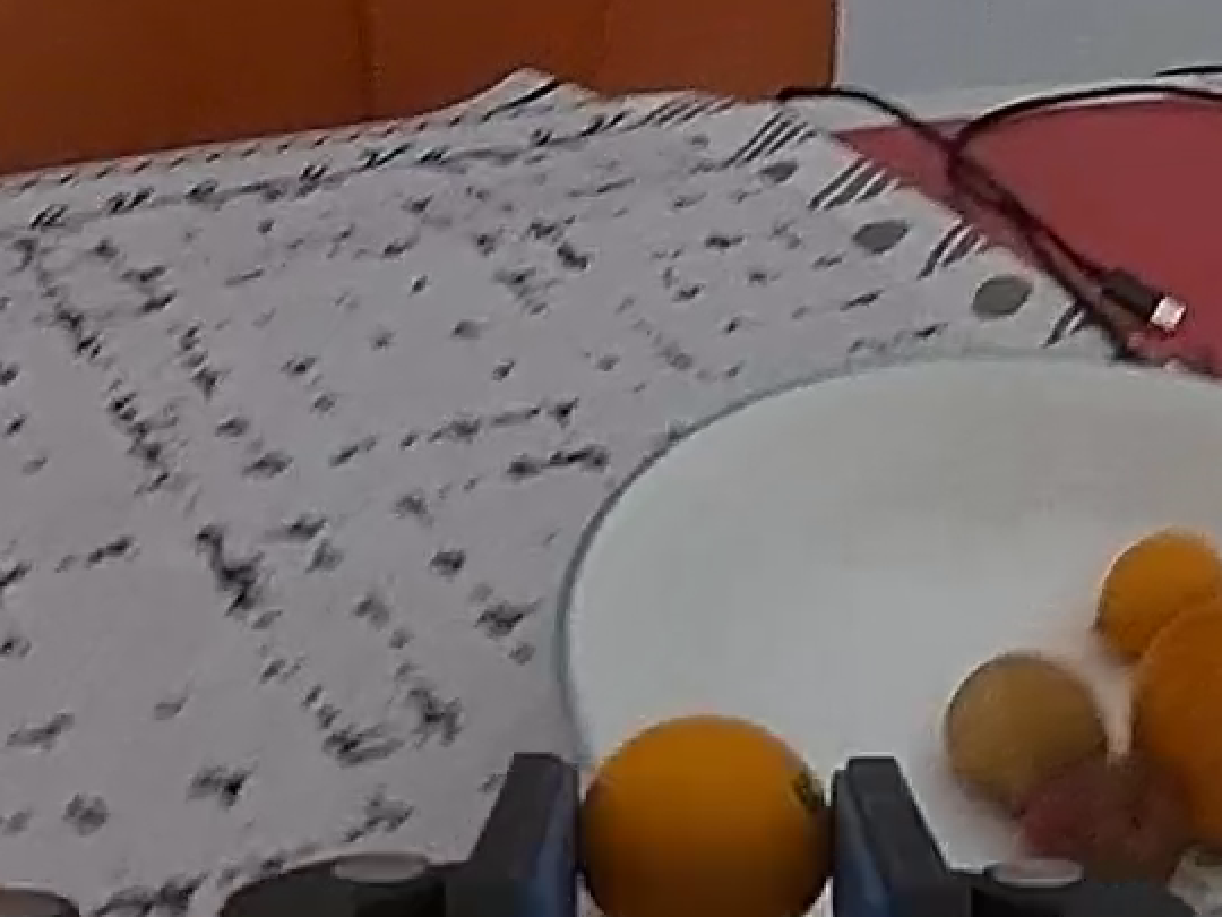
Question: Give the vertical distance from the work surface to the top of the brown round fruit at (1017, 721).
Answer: 1.1 in

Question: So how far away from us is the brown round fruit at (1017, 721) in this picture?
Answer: 10.5 in

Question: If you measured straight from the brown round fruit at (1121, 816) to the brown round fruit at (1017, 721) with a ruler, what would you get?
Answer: 1.0 in

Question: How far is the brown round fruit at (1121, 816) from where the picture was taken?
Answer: 9.8 in

